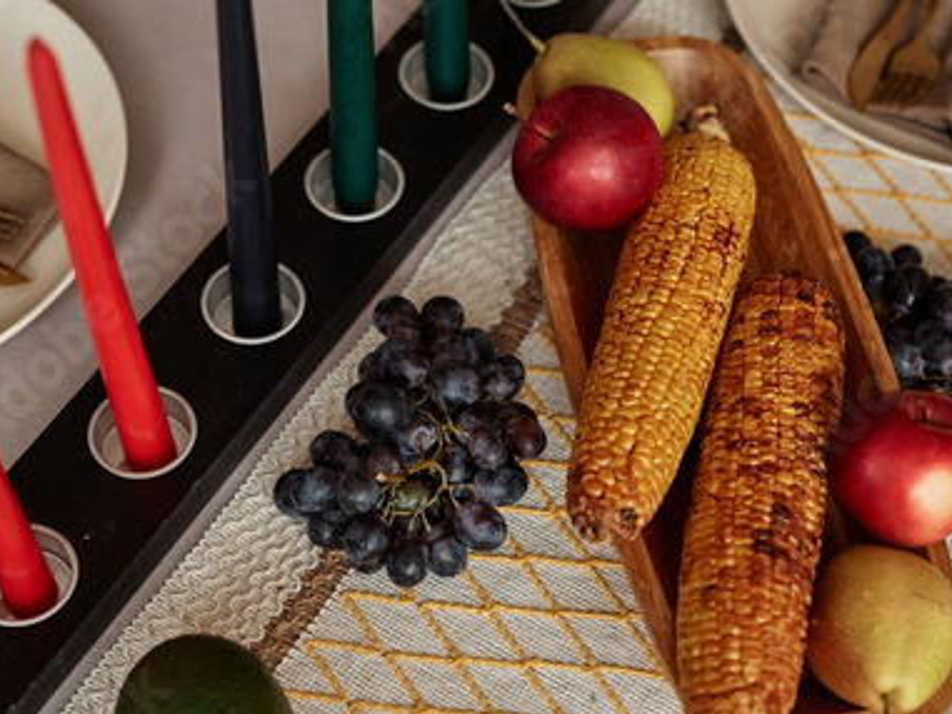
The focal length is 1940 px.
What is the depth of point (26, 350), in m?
0.945
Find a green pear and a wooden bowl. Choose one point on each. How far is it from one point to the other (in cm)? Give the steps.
Green pear: pixel (883, 627), depth ~ 81.6 cm
Wooden bowl: pixel (768, 253), depth ~ 97.7 cm
Difference across the image ~ 17.2 cm
Depth difference = 97.7 - 81.6 = 16.1 cm
Straight-line distance = sqrt(difference across the image**2 + depth difference**2) = sqrt(17.2**2 + 16.1**2) = 23.6 cm
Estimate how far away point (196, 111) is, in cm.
102.2
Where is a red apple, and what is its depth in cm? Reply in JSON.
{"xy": [910, 468], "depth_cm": 85.1}
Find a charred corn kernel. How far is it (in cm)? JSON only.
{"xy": [758, 520], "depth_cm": 84.0}
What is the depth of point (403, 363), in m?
0.897
